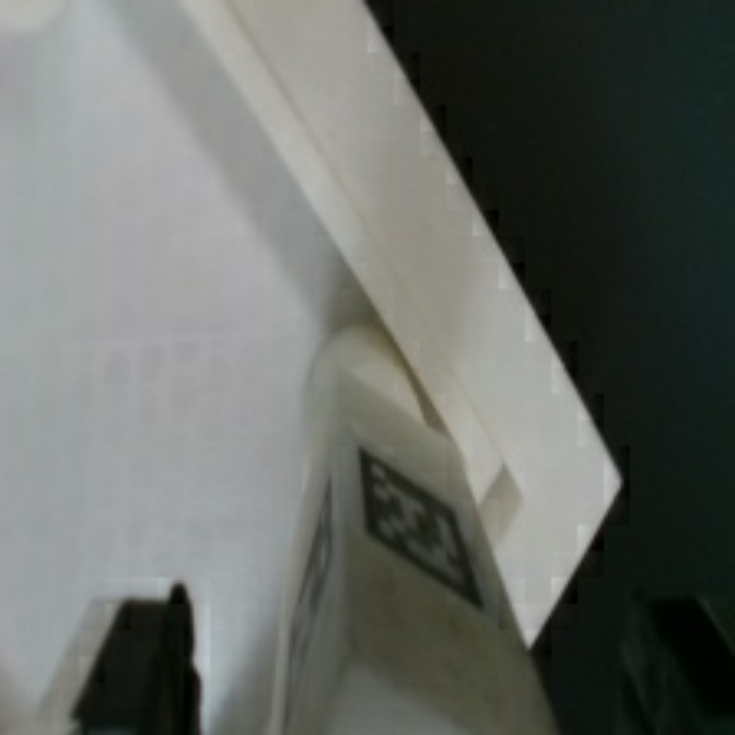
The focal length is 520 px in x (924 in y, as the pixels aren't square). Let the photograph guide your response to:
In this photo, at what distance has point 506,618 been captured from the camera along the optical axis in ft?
0.28

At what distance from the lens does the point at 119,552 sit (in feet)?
0.51

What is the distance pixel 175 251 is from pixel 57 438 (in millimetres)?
46

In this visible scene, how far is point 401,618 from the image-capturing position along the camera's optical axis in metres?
0.07

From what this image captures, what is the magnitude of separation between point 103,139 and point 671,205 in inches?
6.53

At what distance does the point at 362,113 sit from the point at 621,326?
97 mm

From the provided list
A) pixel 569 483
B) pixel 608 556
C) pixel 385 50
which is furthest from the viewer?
pixel 608 556

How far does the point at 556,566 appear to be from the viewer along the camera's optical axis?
5.68 inches

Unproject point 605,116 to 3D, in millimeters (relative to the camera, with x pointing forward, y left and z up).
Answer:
(155, -69, 41)

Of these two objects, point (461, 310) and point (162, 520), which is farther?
point (162, 520)

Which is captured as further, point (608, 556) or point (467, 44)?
point (608, 556)

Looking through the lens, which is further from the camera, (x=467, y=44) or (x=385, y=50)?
(x=467, y=44)

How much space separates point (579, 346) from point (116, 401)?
14.0 centimetres

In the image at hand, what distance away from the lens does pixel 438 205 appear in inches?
4.86

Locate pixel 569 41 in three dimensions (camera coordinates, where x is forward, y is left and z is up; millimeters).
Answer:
(151, -57, 52)

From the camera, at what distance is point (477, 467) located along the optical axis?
5.38 inches

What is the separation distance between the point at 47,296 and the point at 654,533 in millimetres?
194

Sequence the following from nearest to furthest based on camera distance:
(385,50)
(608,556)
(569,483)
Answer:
(385,50), (569,483), (608,556)

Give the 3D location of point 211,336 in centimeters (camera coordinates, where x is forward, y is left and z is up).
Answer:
(15.0, 4.7, 0.4)

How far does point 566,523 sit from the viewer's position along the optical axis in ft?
0.47

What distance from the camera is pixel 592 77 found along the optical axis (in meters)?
0.15

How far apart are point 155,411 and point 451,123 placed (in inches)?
3.84

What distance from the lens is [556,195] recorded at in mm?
156
